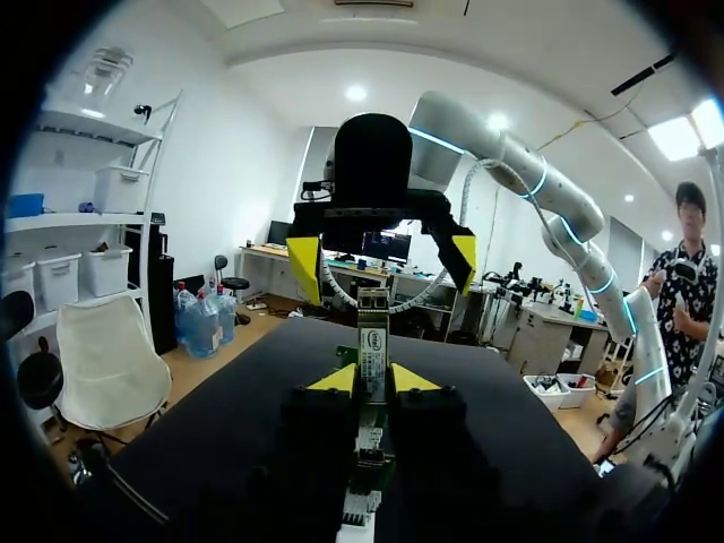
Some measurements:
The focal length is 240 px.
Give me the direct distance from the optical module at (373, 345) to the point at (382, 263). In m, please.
approx. 2.81 m
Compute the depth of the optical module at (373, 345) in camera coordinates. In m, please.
approx. 0.11 m
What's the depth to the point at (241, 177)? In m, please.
approx. 2.27 m
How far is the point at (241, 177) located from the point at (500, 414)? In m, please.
approx. 2.97 m
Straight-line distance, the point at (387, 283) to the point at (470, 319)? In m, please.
approx. 1.17 m
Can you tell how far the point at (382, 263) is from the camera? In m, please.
approx. 2.91 m
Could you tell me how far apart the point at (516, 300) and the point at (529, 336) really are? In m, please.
approx. 0.40 m
